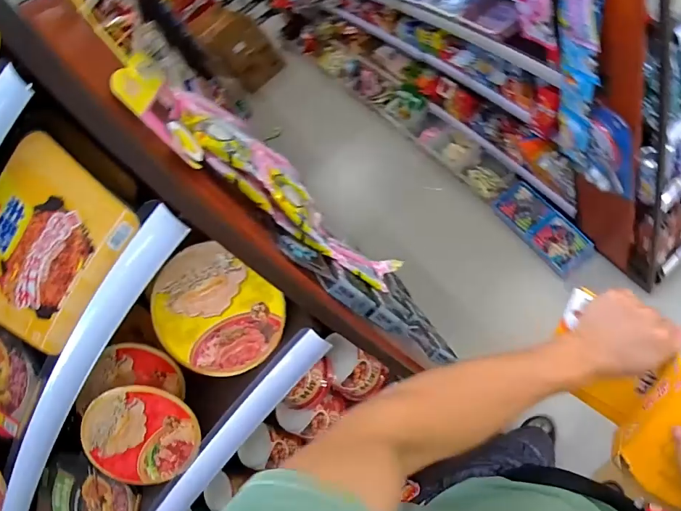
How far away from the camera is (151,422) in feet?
1.758

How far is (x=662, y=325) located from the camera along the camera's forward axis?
1.142ft

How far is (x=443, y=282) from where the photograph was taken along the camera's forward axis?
61.64 inches

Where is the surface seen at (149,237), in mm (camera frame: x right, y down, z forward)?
(-195, -24, 422)

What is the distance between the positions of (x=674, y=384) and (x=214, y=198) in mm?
499

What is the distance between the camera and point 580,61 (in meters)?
0.718

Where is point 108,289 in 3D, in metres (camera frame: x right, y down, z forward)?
(-0.247, 0.024, 0.422)

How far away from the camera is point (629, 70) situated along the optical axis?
0.672m

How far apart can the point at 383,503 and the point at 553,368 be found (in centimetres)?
21.2

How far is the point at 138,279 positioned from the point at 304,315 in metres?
0.231

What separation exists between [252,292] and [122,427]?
0.826 feet

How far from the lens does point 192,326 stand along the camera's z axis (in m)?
0.568

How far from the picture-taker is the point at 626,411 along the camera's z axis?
397mm

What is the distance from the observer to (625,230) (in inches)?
44.25

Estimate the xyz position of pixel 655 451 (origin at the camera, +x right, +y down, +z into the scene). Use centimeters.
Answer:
(29.1, 18.8, 32.0)

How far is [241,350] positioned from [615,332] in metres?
0.453

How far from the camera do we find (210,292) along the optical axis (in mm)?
556
